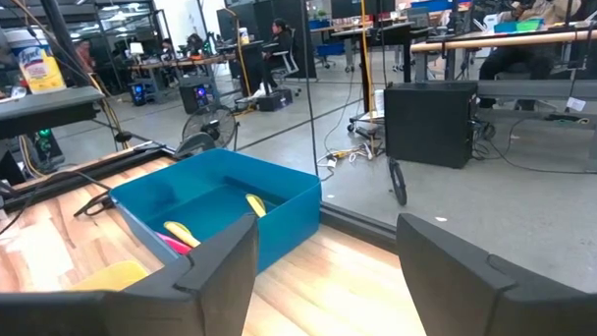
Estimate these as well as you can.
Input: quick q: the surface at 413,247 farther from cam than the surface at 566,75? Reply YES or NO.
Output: NO.
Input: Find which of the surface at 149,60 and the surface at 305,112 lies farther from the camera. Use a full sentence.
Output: In terms of distance to the camera, between the surface at 149,60 and the surface at 305,112 the larger belongs to the surface at 149,60.
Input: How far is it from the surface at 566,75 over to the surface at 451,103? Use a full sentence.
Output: The 3D distance between the surface at 566,75 and the surface at 451,103 comes to 0.68 m.
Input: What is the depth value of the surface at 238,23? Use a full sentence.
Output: The range from the camera to the surface at 238,23 is 4.83 m.
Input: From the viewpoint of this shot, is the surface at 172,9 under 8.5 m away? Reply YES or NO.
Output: YES.
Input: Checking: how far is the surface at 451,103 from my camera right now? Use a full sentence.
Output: The depth of the surface at 451,103 is 2.12 m.
